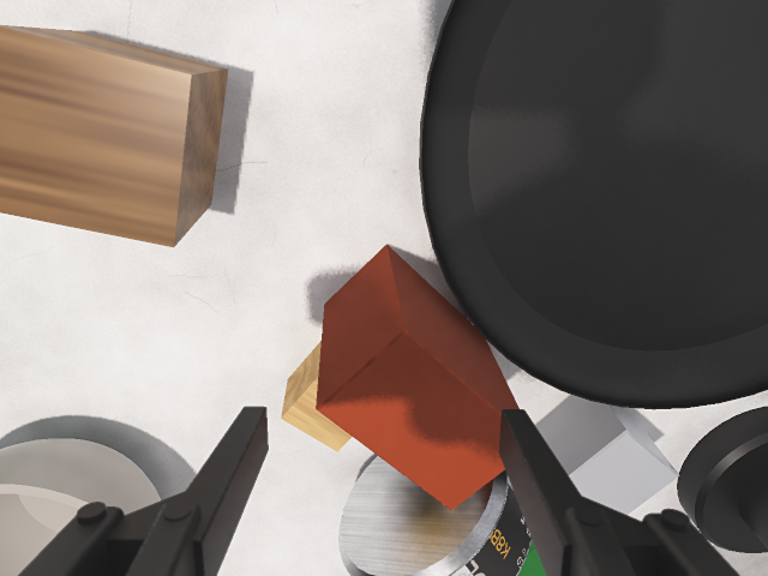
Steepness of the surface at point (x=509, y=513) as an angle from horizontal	57°
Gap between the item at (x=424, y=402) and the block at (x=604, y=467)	60 millimeters
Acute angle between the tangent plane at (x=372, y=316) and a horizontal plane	90°
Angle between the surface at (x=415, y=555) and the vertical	0°
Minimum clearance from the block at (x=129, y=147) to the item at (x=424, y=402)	65 millimeters
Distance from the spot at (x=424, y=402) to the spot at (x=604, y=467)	118 millimeters
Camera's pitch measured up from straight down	24°
